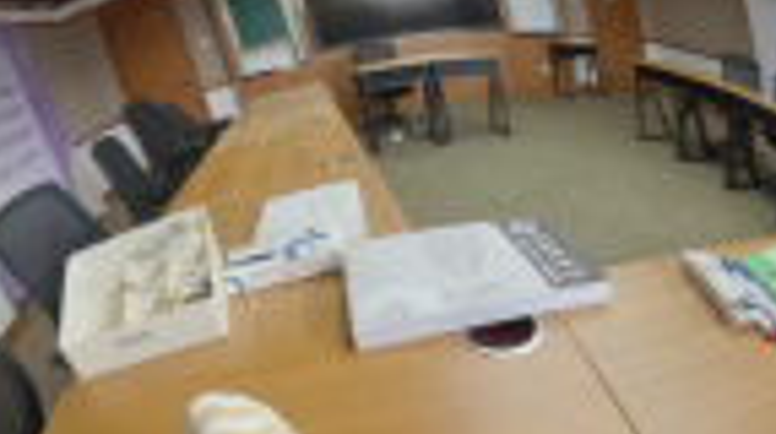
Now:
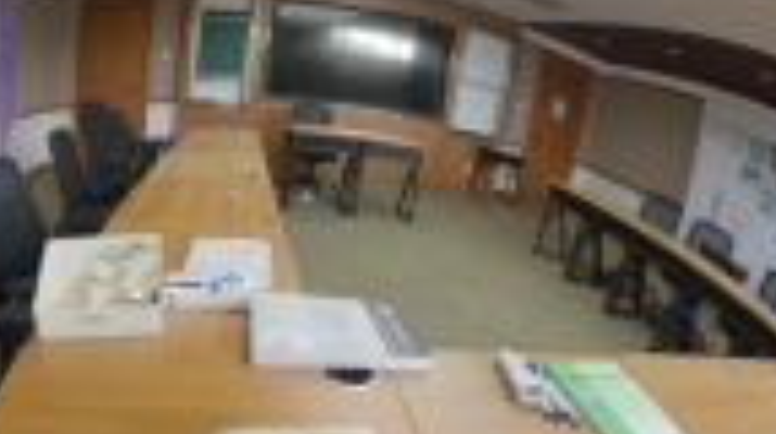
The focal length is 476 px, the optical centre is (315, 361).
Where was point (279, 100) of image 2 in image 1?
[335, 49]
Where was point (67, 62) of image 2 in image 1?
[107, 78]
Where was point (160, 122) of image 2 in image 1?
[223, 105]
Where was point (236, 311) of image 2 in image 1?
[325, 277]
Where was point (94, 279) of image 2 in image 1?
[127, 287]
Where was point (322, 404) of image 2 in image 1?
[476, 387]
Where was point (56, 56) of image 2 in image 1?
[93, 77]
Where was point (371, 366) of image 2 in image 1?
[530, 311]
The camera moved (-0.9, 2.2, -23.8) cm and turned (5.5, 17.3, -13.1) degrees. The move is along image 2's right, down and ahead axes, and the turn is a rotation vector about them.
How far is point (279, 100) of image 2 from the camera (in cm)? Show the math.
Same point in image 1: (335, 49)
Lens distortion: too large to triangulate
Depth by eye: about 507.9 cm
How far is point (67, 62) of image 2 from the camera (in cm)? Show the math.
Same point in image 1: (107, 78)
Lens distortion: too large to triangulate
Depth by eye: about 432.1 cm
